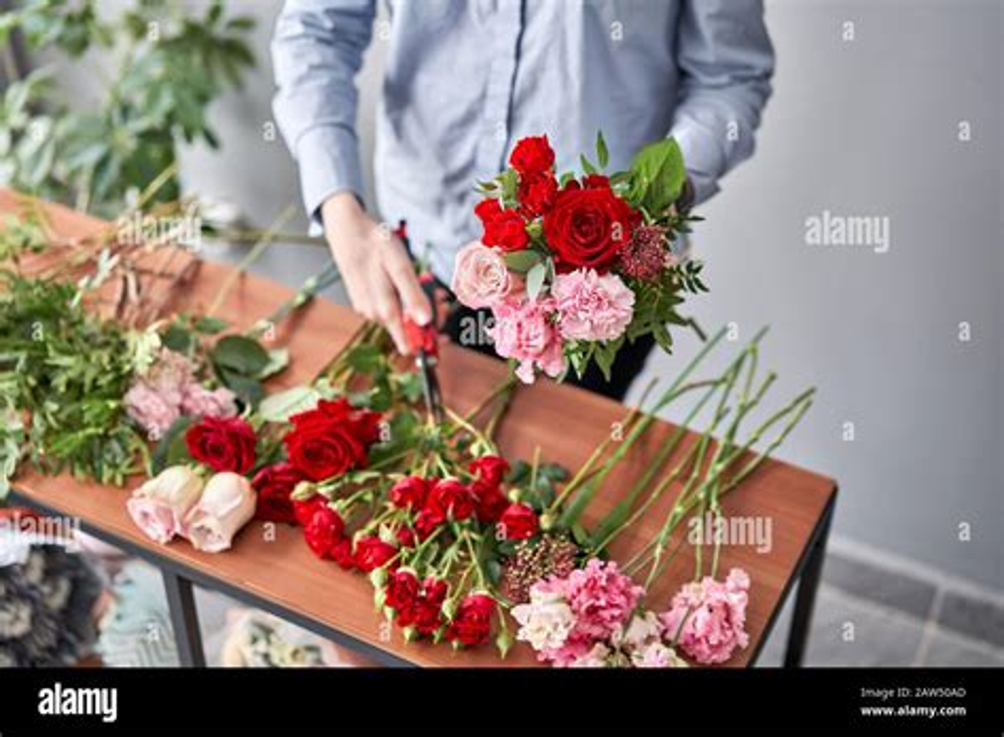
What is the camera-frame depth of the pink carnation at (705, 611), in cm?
111.2
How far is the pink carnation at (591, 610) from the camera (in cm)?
108.5
